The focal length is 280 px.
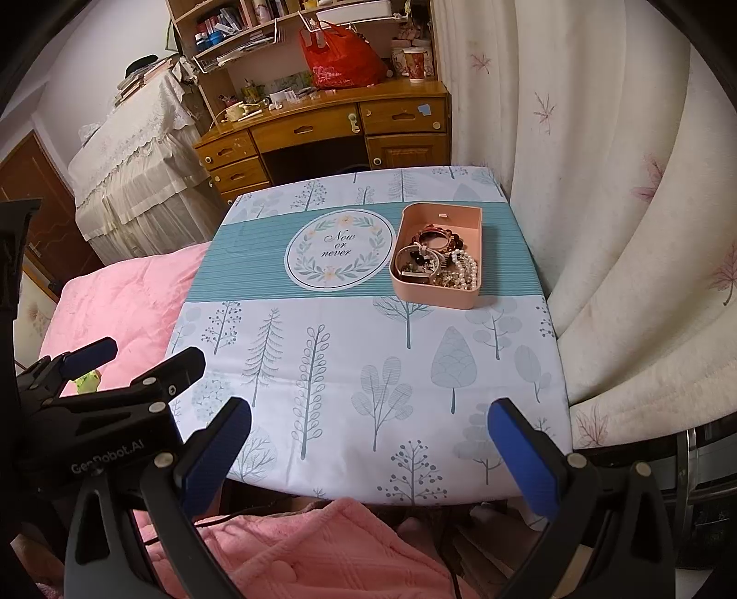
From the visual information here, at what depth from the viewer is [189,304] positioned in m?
0.496

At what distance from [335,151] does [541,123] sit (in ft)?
4.415

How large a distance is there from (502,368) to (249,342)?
1.229 ft

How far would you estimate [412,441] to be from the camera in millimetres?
310

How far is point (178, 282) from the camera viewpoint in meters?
0.735

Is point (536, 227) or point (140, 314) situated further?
point (140, 314)

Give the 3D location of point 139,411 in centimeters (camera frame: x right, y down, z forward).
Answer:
(-8.7, 3.6, 7.6)

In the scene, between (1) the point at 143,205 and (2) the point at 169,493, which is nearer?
(2) the point at 169,493

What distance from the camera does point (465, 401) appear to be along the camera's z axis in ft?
1.060

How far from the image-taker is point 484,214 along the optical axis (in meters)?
0.482

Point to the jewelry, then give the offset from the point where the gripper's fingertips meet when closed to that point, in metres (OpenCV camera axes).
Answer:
[434,261], offset (0.097, -0.122, 0.283)

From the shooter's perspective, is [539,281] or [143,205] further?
[143,205]

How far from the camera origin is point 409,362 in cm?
36.3

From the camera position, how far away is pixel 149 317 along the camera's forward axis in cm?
68.7

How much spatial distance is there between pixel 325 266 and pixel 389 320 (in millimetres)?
158

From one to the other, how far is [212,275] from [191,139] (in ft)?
3.908

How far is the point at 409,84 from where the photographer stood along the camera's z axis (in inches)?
34.98

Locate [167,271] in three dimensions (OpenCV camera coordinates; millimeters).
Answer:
(-698, -160, 783)
